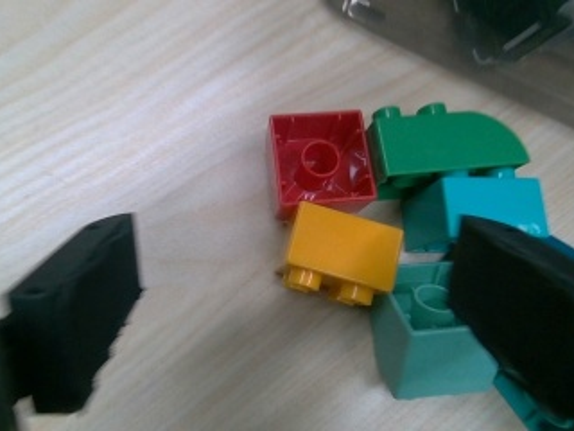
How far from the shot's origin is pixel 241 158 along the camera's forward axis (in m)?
0.149

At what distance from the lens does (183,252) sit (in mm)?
139

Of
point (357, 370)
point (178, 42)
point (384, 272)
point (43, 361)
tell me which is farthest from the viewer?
point (178, 42)

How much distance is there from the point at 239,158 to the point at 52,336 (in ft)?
0.329

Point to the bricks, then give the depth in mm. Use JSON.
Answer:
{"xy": [347, 250], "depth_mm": 114}

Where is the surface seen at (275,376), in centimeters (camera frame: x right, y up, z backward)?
(-0.4, -5.5, -13.3)

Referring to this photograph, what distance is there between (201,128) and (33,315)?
0.105 metres

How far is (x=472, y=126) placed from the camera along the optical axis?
0.128 m

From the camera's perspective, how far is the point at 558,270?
0.069 metres

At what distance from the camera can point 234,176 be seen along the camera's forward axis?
147 mm

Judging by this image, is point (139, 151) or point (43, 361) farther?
point (139, 151)

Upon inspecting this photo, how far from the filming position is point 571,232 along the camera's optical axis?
15.9 cm

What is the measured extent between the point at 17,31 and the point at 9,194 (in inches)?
2.76

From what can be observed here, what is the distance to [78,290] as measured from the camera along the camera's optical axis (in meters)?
0.065

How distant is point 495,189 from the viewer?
12.4 cm

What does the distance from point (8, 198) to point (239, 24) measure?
0.114 metres

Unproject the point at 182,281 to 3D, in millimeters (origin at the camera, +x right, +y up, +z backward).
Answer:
(-37, -23, -136)

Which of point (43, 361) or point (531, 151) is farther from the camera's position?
point (531, 151)
